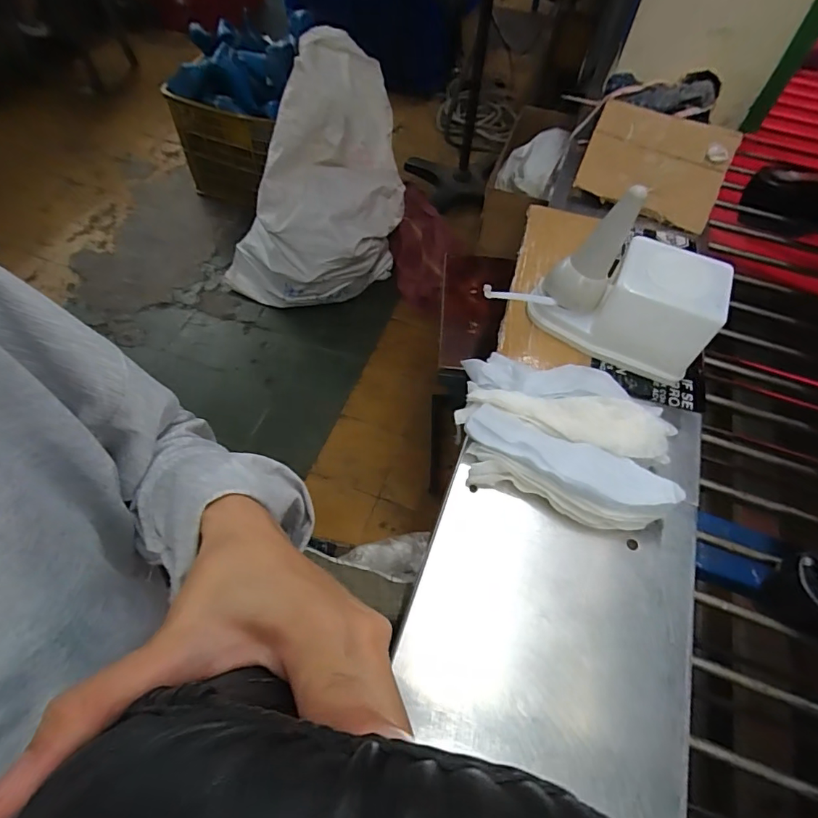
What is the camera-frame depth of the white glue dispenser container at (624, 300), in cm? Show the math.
Edge pixels: (485, 294), (732, 267)
Real size parallel to the image plane ≈ 27.3 cm
Size in the image = √((732 − 485)² + (294 − 267)²) = 248 px
Focal length ≈ 480 px
Distance from the camera = focal length × real size ÷ size in the image = 480 × 27.3 ÷ 248 = 52.8 cm
